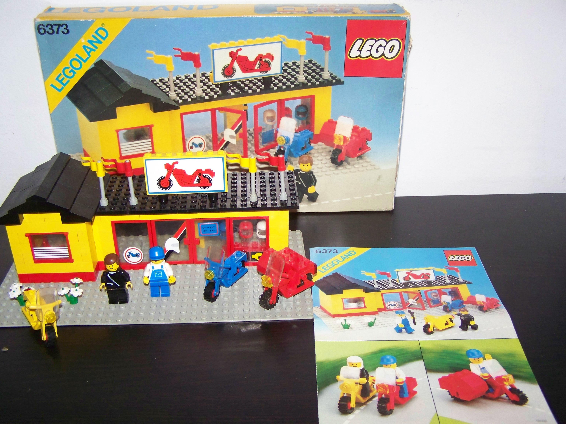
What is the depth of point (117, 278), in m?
0.468
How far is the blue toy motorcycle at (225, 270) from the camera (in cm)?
49.2
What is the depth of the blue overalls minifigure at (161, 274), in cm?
48.3
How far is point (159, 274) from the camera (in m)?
0.476
